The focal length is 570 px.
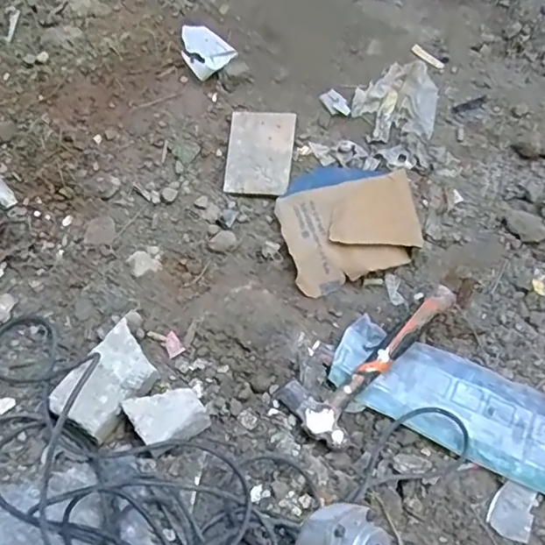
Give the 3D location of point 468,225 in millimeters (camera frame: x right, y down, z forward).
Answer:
(281, -67, 810)

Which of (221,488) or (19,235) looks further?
(19,235)

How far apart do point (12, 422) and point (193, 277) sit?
0.286 metres

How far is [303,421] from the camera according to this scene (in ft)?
2.165

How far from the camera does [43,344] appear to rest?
2.373ft

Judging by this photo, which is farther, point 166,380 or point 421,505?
point 166,380

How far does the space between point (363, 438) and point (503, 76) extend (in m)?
0.632

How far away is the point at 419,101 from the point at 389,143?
8.3cm

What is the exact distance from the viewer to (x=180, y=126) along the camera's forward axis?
89.3cm

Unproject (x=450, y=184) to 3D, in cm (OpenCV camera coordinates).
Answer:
(26.6, -13.1, 84.4)

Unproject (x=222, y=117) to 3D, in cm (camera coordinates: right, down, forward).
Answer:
(-8.0, -24.9, 91.0)

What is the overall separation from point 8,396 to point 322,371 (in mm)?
378

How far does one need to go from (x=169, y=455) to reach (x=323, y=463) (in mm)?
178

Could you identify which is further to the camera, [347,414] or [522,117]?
[522,117]

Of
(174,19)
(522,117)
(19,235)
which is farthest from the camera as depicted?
(174,19)

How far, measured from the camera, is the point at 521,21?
3.141ft

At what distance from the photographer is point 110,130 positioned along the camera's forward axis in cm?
89.3

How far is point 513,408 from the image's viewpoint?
0.689 m

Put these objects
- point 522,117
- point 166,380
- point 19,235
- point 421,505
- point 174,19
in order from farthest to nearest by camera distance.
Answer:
1. point 174,19
2. point 522,117
3. point 19,235
4. point 166,380
5. point 421,505

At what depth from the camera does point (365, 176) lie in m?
0.835

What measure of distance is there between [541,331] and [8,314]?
27.50 inches

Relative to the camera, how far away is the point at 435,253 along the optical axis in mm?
789

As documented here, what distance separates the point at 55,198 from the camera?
0.838 metres
